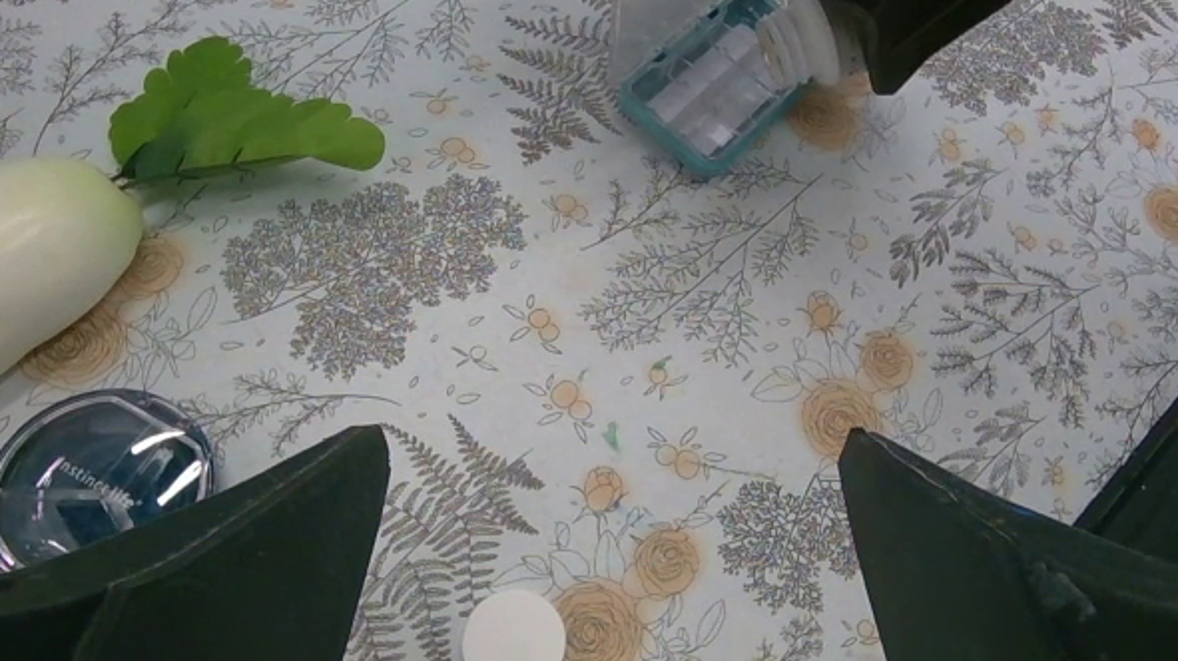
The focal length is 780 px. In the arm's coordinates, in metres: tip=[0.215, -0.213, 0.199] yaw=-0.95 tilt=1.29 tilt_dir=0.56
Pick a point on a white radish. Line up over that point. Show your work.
White radish: at (72, 227)
Going straight down, the gripper lands at: (524, 572)
Gap right in the picture ≈ -0.174 m
Gap up in the picture ≈ 0.109 m
Picture right, in the arm's axes = (cos(yaw), sin(yaw)) = (cos(-0.95), sin(-0.95)) = (0.582, -0.813)
Picture up, in the arm's axes = (-sin(yaw), cos(yaw)) = (0.813, 0.582)
Move = gap right · picture right + gap up · picture up = -0.174 · (0.582, -0.813) + 0.109 · (0.813, 0.582) = (-0.013, 0.205) m
Goal = tip + move = (0.215, -0.213) + (-0.013, 0.205) = (0.202, -0.008) m
Distance to move = √((-0.013)² + 0.205²) = 0.205 m
Lined up before the move (within 0.02 m)? 0.205 ≥ 0.02, so no
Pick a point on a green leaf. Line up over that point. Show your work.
Green leaf: at (210, 66)
Going straight down, the gripper lands at: (524, 572)
Gap right in the picture ≈ -0.157 m
Gap up in the picture ≈ 0.215 m
Picture right, in the arm's axes = (cos(yaw), sin(yaw)) = (cos(-0.95), sin(-0.95)) = (0.582, -0.813)
Picture up, in the arm's axes = (-sin(yaw), cos(yaw)) = (0.813, 0.582)
Move = gap right · picture right + gap up · picture up = -0.157 · (0.582, -0.813) + 0.215 · (0.813, 0.582) = (0.083, 0.253) m
Goal = tip + move = (0.215, -0.213) + (0.083, 0.253) = (0.298, 0.040) m
Distance to move = √(0.083² + 0.253²) = 0.266 m
Lined up before the move (within 0.02 m)? 0.266 ≥ 0.02, so no
